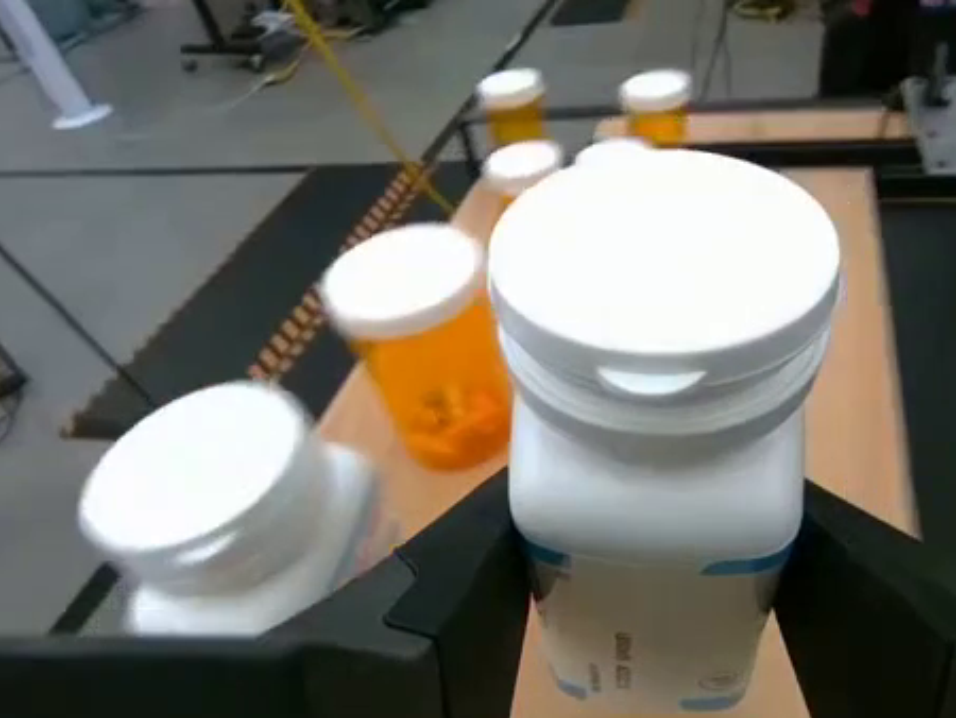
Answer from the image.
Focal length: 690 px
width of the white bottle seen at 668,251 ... 3.4 centimetres.
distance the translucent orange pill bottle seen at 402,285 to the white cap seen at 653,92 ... 14.5 centimetres.
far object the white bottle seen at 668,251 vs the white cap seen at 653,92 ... The white cap.
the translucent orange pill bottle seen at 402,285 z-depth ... 18.5 centimetres.
